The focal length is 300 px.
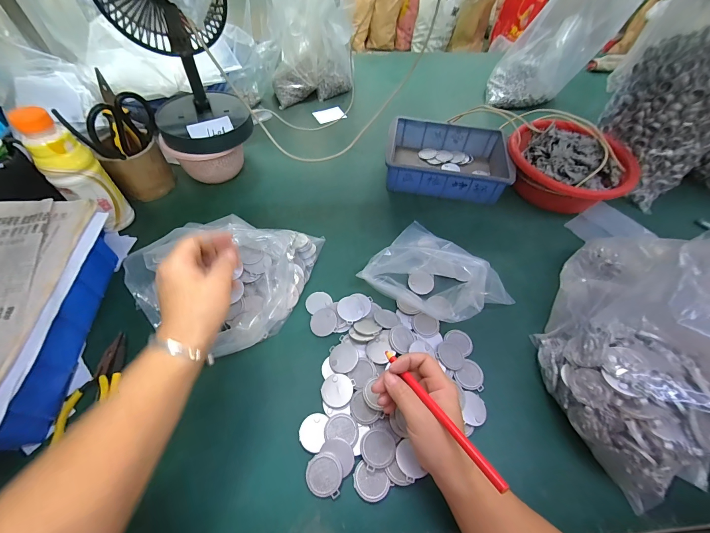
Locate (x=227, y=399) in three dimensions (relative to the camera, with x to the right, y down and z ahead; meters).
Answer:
(-0.167, 0.174, 0.396)

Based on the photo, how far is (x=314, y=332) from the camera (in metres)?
0.44

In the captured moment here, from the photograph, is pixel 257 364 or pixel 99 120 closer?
pixel 257 364

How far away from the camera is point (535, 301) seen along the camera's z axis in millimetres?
482

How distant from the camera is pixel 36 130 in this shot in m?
0.40

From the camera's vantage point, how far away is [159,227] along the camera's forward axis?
55.7 cm

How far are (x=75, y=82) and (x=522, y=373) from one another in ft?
2.85

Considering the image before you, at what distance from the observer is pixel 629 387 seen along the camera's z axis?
0.30 m

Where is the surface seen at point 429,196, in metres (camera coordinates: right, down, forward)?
(0.153, -0.143, 0.619)

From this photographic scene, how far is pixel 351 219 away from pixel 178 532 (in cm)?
48.4

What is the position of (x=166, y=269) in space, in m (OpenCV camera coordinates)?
(-0.166, 0.002, 0.267)

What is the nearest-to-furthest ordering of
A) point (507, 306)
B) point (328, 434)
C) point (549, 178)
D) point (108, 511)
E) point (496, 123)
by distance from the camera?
point (108, 511)
point (328, 434)
point (507, 306)
point (549, 178)
point (496, 123)

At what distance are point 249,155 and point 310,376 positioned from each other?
1.621 feet

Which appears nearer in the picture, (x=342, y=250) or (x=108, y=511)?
(x=108, y=511)

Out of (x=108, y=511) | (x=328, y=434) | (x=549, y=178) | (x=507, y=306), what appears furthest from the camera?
(x=549, y=178)

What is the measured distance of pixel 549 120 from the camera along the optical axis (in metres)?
0.61

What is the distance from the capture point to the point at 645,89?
538mm

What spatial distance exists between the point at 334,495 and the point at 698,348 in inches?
16.88

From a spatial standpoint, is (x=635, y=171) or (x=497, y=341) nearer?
(x=497, y=341)

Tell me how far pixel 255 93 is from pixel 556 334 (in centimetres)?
85.0

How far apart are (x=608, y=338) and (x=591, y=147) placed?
0.40m

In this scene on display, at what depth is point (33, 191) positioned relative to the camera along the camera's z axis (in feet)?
1.44

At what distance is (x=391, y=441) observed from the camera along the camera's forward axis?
35.6cm
